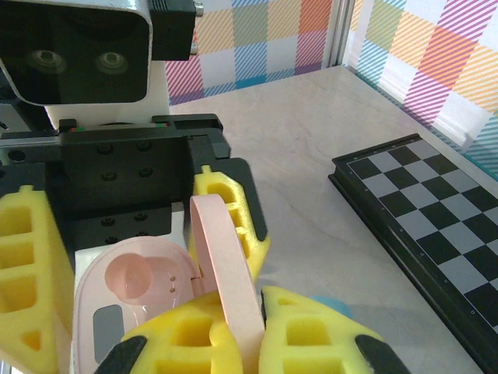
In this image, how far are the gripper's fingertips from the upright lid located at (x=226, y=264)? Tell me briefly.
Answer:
The upright lid located at (x=226, y=264) lies roughly 0.029 meters from the fingertips.
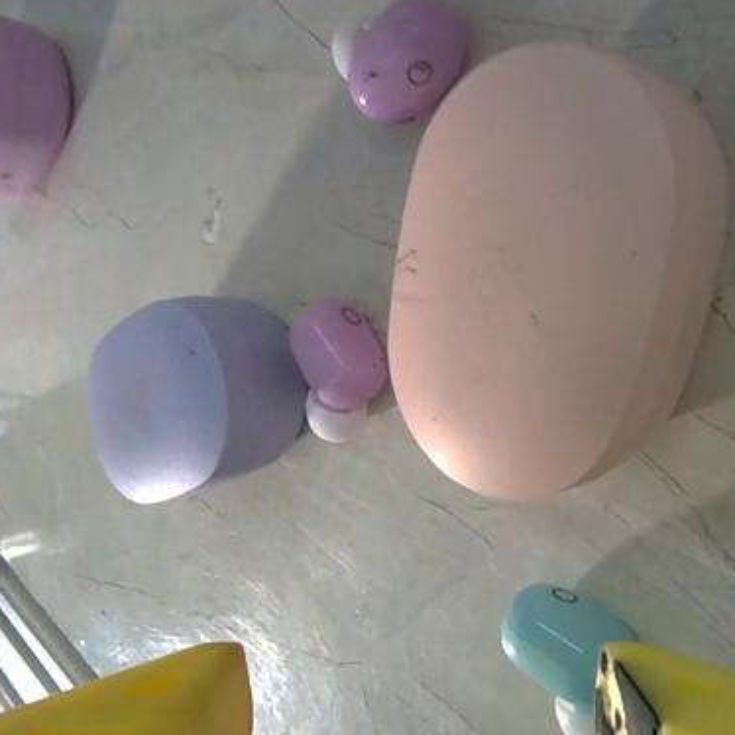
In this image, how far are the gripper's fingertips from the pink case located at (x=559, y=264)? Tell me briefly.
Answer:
The pink case located at (x=559, y=264) lies roughly 0.053 meters from the fingertips.
